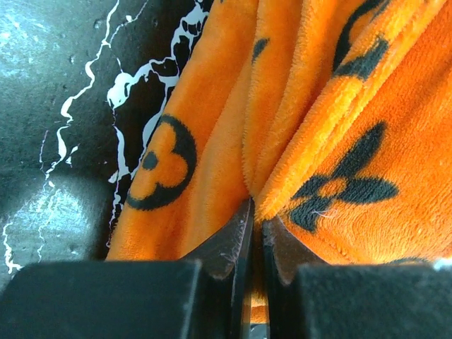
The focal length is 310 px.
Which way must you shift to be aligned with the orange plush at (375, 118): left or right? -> Right.
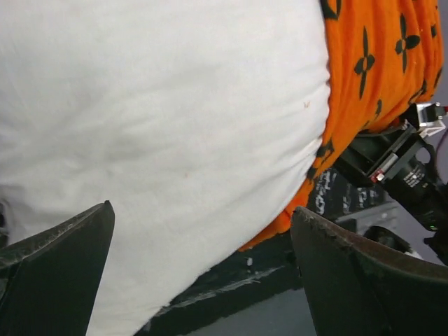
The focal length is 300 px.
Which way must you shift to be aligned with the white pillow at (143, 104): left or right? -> Left.
